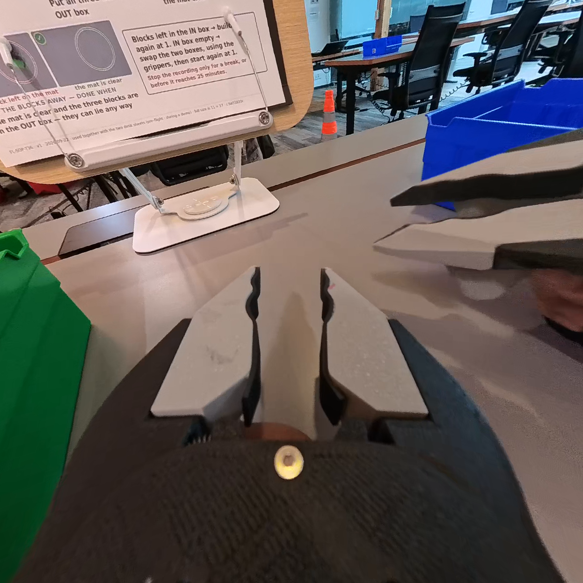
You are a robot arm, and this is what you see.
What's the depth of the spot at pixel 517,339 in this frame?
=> Approx. 0.187 m.
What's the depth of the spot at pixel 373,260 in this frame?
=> Approx. 0.272 m.
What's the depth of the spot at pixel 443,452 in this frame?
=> Approx. 0.055 m.
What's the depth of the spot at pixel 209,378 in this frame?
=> Approx. 0.071 m.
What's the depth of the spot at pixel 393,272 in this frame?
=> Approx. 0.255 m.
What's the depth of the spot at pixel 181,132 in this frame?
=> Approx. 0.245 m.
